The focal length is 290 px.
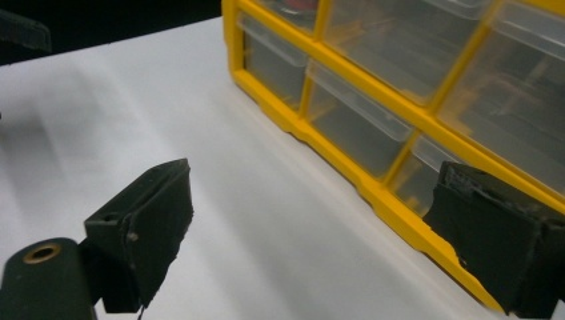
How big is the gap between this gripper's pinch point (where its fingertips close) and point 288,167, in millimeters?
211

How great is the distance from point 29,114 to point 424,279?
1.497ft

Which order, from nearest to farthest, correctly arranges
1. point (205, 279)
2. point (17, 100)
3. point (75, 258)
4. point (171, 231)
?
point (75, 258), point (171, 231), point (205, 279), point (17, 100)

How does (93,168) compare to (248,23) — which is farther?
(248,23)

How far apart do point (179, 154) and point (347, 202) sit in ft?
0.620

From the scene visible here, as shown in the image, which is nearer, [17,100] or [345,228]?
[345,228]

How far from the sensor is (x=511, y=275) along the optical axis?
6.6 centimetres

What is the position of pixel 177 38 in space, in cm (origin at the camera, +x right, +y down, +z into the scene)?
(-17.3, -20.2, 48.0)

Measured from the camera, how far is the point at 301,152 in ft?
1.111

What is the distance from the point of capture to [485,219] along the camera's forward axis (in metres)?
0.073

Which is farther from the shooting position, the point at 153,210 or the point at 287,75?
the point at 287,75

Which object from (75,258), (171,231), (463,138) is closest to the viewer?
(75,258)

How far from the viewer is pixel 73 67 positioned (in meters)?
0.400

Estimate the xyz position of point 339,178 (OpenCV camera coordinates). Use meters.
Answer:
(0.063, 0.020, 0.319)

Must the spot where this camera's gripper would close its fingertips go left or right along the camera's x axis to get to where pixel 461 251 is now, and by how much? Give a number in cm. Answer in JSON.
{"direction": "right", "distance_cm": 4.2}

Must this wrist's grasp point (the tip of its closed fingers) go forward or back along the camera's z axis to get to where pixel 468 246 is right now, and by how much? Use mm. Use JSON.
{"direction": "back", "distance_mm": 34}

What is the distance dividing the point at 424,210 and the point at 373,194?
46 mm

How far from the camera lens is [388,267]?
259 mm

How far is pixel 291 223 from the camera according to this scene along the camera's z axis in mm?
278

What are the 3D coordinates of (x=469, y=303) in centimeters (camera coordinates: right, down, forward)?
(15.9, 12.2, 24.4)

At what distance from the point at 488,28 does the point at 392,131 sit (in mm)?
92

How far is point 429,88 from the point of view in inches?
8.14

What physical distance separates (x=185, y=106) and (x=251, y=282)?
237 mm

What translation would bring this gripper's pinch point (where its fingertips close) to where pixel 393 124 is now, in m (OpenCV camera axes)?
(0.081, -0.035, 0.121)

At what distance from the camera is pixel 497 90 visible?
0.574ft

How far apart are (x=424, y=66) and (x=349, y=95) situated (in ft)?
0.220

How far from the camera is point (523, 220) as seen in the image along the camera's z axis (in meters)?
0.063
